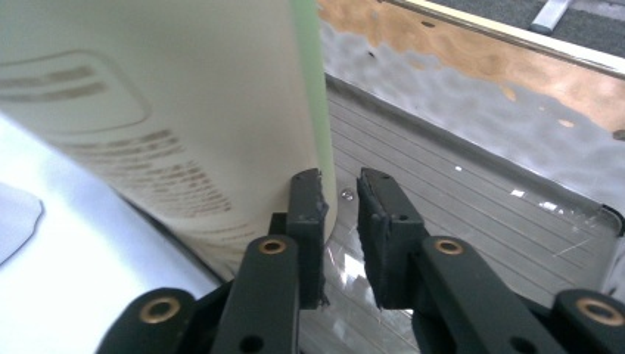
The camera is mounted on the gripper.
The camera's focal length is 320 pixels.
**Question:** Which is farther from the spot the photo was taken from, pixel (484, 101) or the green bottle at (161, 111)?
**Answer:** pixel (484, 101)

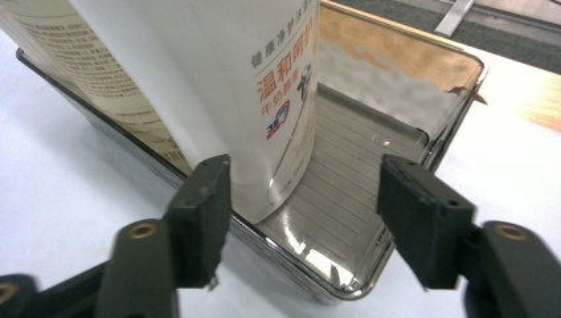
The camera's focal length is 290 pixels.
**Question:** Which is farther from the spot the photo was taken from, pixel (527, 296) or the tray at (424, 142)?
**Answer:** the tray at (424, 142)

